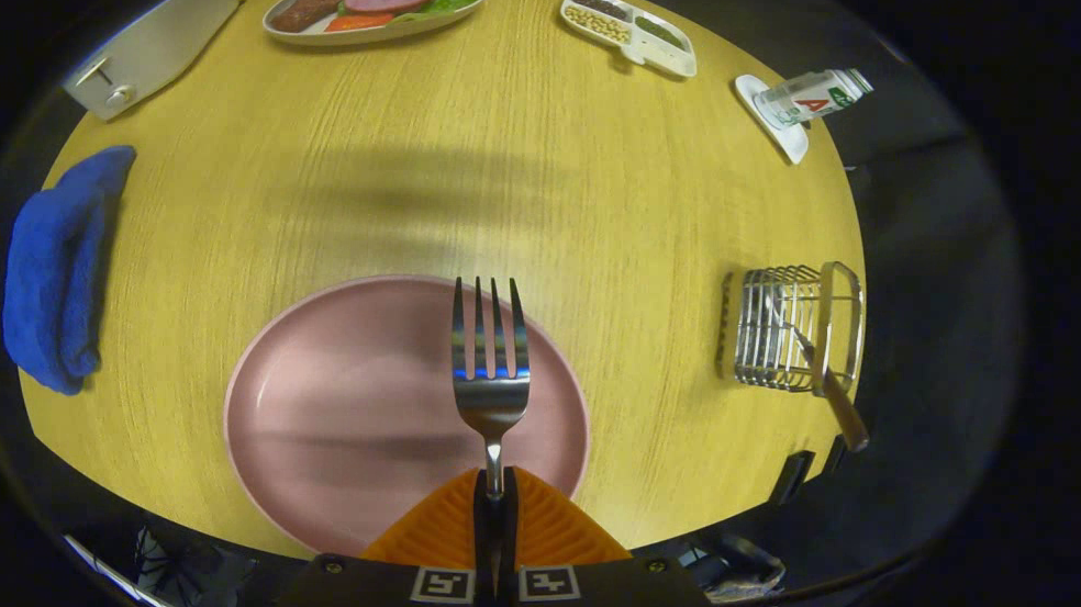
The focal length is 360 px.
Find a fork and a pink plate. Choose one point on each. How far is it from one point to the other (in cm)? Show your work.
Fork: pixel (488, 389), depth ~ 12.8 cm
Pink plate: pixel (352, 438), depth ~ 19.0 cm
Difference in the image plane ~ 9.5 cm
Depth difference = 19.0 - 12.8 = 6.2 cm
Distance = sqrt(difference in the image plane**2 + depth difference**2) = sqrt(9.5**2 + 6.2**2) = 11.3 cm
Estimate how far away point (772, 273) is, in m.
0.21
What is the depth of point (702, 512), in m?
0.28
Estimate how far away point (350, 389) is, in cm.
18.8
